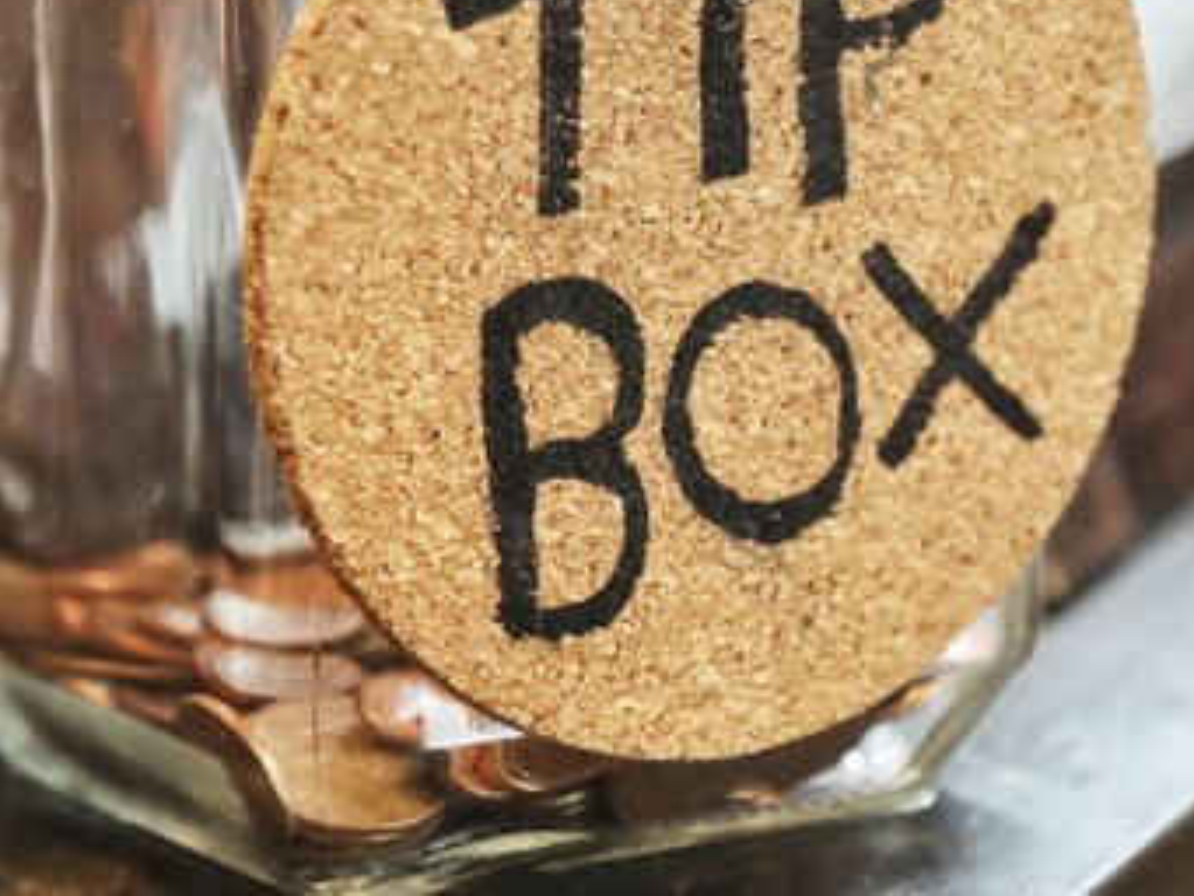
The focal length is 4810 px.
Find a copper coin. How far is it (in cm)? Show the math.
Position in the image: (344, 775)
Edge pixels: (257, 712), (425, 834)
Span in the image = sqrt((425 - 257)**2 + (834 - 712)**2) = 208 px
True span ~ 2.1 cm
Distance = focal length * true span / span in the image = 4810 * 2.1 / 208 = 48.6 cm
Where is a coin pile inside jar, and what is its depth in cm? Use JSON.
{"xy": [320, 698], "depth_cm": 47.9}
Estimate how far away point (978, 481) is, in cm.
50.4
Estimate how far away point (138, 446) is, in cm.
49.2
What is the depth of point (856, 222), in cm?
48.8
